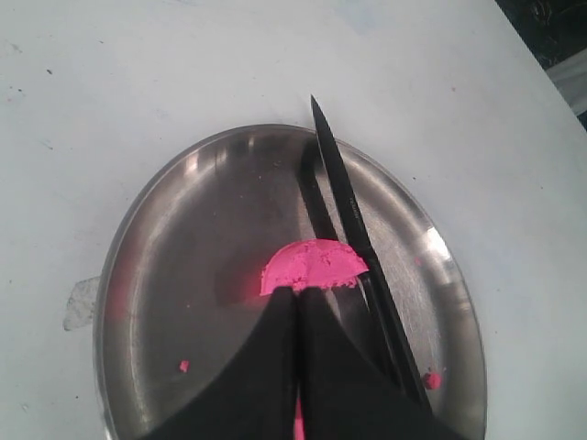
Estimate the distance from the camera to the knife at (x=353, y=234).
29.8 centimetres.

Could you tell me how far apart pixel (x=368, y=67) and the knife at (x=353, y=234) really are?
19.0 centimetres.

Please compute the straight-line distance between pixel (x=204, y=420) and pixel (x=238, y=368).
1.6 centimetres.

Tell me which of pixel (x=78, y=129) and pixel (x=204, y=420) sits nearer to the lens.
Pixel (x=204, y=420).

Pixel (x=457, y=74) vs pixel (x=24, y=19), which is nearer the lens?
Pixel (x=24, y=19).

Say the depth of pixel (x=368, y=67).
41.7 centimetres.

